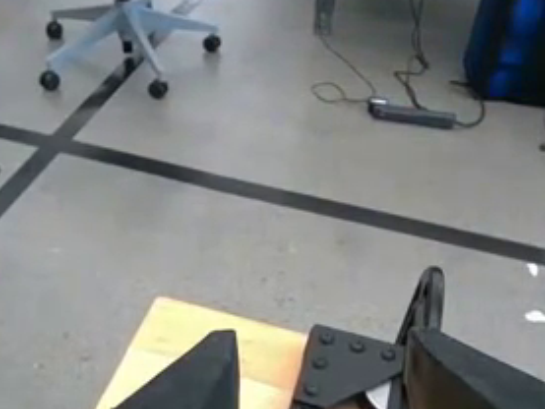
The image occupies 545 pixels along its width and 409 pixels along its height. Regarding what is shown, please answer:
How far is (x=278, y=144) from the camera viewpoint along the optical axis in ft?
6.65

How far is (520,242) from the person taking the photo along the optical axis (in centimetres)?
175.6

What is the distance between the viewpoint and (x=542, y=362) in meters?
1.45

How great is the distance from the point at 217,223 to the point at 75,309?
0.45m

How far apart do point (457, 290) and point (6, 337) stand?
108.9 centimetres

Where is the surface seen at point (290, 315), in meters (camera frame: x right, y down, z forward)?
(0.041, 0.267, 1.511)

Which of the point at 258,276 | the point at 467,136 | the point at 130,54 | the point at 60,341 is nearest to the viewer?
the point at 60,341

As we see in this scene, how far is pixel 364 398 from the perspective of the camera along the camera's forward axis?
14.75 inches

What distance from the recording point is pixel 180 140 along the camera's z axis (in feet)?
6.62

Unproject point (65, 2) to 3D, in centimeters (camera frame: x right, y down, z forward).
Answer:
(-86.2, -83.5, 269.4)

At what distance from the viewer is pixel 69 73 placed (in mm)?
2283

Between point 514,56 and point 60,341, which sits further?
point 514,56

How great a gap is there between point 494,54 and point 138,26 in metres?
1.23

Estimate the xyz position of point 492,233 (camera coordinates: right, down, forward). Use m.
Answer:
(0.609, 0.081, 1.778)

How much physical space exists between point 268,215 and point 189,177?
27.5cm

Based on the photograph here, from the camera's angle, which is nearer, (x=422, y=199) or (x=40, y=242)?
(x=40, y=242)

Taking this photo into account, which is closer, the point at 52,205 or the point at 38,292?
the point at 38,292

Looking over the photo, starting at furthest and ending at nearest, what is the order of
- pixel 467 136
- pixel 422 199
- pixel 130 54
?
pixel 130 54 → pixel 467 136 → pixel 422 199

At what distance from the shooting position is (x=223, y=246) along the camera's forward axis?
167.4 cm

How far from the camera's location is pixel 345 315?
4.991ft

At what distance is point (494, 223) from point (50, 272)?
3.967ft

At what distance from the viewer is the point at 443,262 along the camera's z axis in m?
1.68

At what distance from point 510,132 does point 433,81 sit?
36.4 cm
